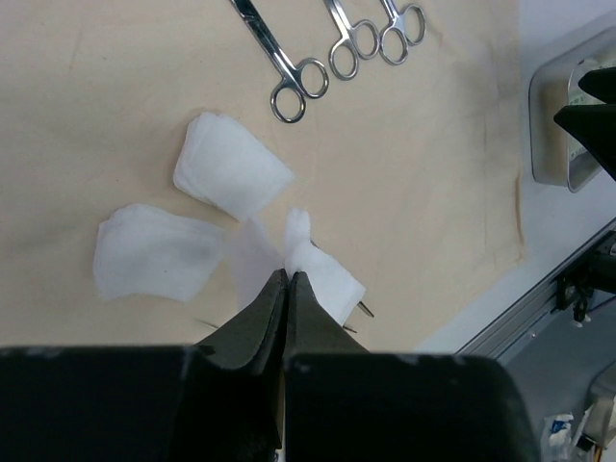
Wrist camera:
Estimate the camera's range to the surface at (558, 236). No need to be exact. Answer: 0.56 metres
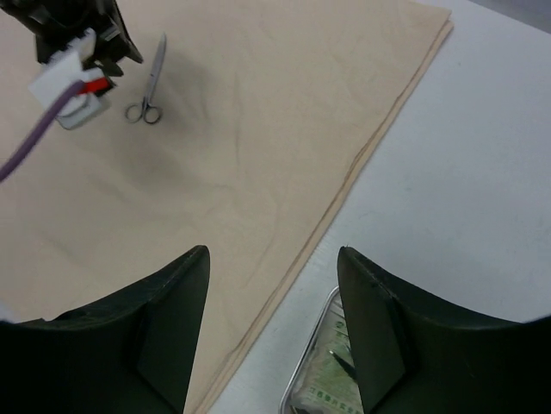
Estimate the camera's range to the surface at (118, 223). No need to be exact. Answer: 0.41 metres
